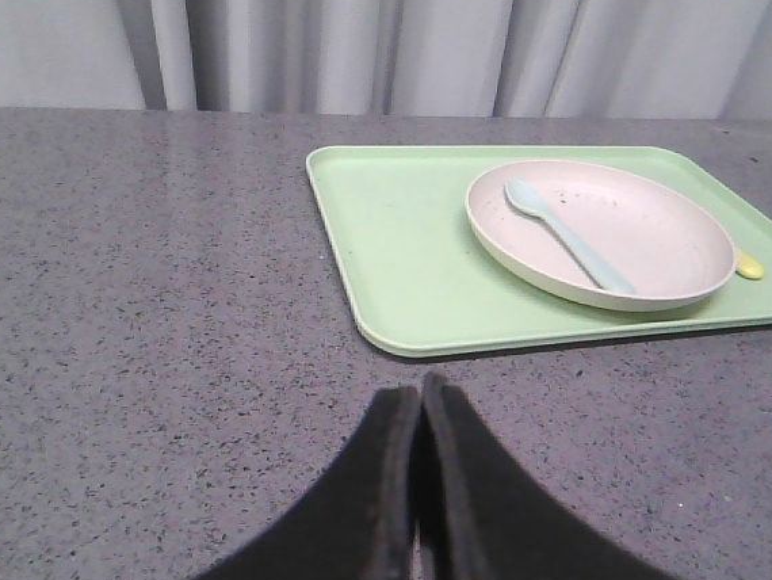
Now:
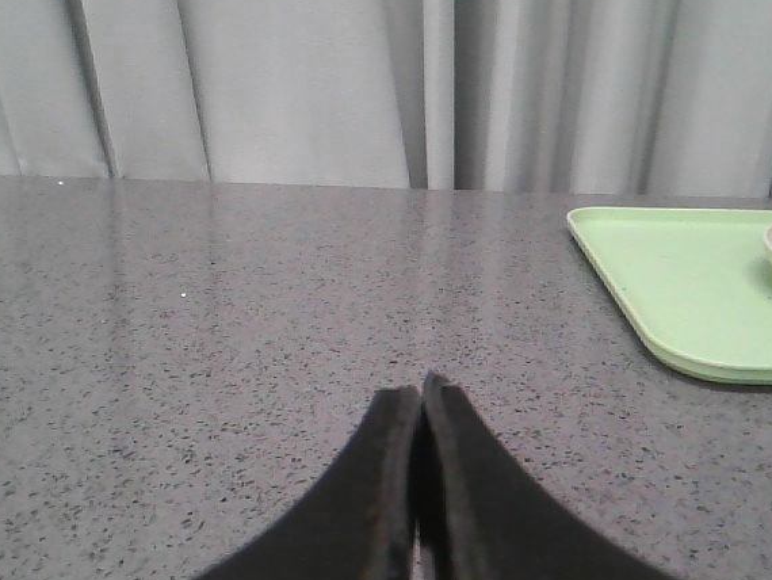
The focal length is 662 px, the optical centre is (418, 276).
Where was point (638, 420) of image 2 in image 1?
[343, 408]
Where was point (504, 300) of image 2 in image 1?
[239, 274]
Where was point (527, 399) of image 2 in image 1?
[251, 398]
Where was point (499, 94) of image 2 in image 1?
[234, 11]
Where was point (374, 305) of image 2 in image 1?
[104, 294]
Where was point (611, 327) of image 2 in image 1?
[334, 300]
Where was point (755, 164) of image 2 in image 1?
[481, 86]
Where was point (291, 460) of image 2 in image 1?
[22, 507]
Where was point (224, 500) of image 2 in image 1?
out of view
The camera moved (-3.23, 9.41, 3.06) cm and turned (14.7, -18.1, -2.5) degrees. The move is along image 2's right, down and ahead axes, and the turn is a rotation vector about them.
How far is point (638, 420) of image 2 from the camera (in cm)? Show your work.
Match in image 1: (343, 408)
Lens distortion: small
Corrected for the turn = (343, 408) rotated by (-14.7, 18.1, 2.5) degrees = (548, 604)
Shift in y = 604 - 420 = 184 px
Pixels from centre = 604 - 276 = 328 px
Depth = (focal length * move down - pixels from centre * move ahead) / shift = (662 * 9.41 - 328 * 3.06) / 184 = (6229.42 - 1003.68) / 184 = 5225.74 / 184 = 28.4 cm
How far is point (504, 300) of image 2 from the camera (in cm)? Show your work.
Match in image 1: (239, 274)
Lens distortion: small
Corrected for the turn = (239, 274) rotated by (-14.7, 18.1, 2.5) degrees = (448, 443)
Shift in y = 443 - 300 = 143 px
Pixels from centre = 443 - 276 = 167 px
Depth = (focal length * move down - pixels from centre * move ahead) / shift = (662 * 9.41 - 167 * 3.06) / 143 = (6229.42 - 511.02) / 143 = 5718.4 / 143 = 40.0 cm
